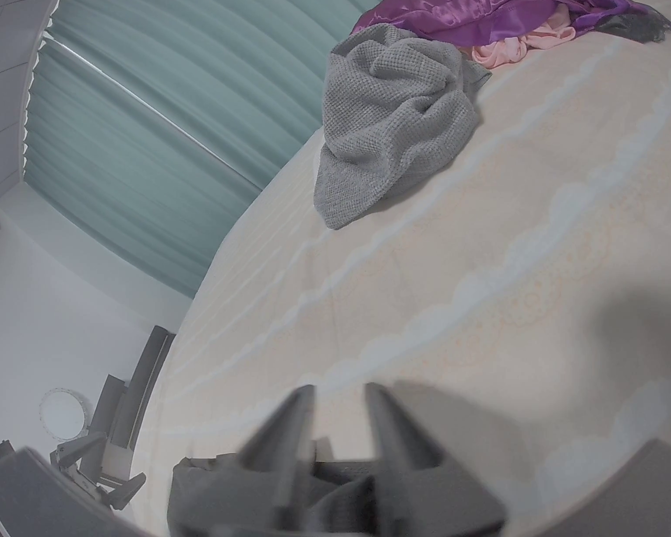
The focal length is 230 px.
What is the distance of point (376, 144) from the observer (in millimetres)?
143

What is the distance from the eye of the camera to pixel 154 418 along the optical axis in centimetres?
44.8

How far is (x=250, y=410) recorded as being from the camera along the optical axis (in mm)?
165

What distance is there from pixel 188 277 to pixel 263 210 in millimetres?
1907

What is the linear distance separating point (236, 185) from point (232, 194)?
0.08 meters

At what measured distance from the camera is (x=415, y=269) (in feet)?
0.40

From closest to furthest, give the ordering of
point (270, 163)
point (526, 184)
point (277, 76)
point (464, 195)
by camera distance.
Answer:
point (526, 184), point (464, 195), point (277, 76), point (270, 163)

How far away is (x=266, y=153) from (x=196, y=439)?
4.817 ft

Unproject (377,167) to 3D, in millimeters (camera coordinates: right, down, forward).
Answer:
(31, -76, 161)

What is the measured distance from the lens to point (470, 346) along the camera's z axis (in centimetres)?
8.0

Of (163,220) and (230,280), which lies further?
(163,220)

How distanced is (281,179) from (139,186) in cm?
146.8

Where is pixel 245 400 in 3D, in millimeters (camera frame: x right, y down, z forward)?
(-81, 119, 178)

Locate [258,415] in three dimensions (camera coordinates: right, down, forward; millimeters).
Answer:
(-61, 116, 154)

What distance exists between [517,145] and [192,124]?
5.464ft

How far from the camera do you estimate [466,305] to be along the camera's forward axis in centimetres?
9.0

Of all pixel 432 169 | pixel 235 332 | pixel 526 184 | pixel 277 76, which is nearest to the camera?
pixel 526 184

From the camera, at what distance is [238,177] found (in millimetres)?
1411

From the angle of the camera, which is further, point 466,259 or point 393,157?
point 393,157

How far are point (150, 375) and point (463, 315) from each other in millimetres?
2530

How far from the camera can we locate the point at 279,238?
1.191ft

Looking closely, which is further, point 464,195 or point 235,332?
point 235,332

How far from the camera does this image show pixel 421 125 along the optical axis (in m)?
0.13
